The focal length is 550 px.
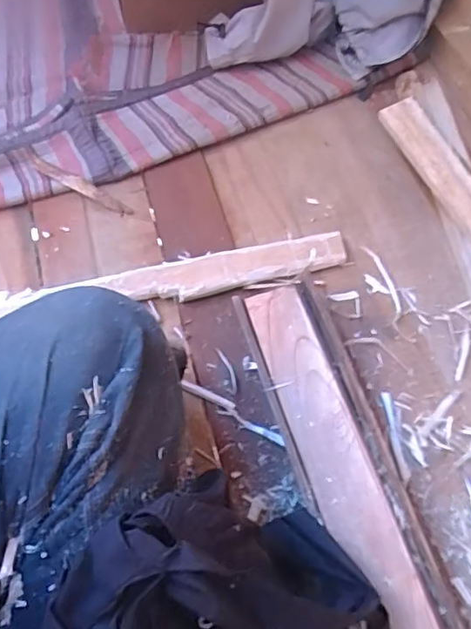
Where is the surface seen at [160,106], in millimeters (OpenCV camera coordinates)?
(-105, -292, 746)

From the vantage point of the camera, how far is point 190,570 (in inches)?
12.47

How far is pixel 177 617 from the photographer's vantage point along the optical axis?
13.00 inches

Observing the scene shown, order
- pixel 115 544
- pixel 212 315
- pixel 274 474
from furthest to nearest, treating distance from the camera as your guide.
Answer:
pixel 212 315 → pixel 274 474 → pixel 115 544

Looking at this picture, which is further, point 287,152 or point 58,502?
point 287,152

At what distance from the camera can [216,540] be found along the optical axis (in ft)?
1.175

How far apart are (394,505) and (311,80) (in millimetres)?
596

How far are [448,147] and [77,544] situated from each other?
0.591 metres

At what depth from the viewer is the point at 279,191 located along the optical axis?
0.713 metres

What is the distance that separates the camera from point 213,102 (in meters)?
0.756

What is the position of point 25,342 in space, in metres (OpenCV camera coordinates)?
(-0.134, 0.018, 0.351)

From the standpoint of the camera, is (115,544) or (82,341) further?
(82,341)

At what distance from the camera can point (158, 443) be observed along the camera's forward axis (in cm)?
37.4

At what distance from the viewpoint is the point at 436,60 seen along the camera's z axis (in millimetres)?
823

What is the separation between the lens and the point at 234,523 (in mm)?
368

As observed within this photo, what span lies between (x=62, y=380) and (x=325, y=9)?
2.260 ft

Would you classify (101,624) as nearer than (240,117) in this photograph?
Yes

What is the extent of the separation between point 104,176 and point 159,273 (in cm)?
17.7

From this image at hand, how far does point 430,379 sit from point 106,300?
1.262ft

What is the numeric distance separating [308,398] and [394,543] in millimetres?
141

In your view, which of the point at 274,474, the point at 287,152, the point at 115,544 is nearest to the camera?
the point at 115,544

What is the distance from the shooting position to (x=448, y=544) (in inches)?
21.01

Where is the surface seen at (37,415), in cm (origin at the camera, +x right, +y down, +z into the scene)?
(-12.0, 6.1, 33.7)
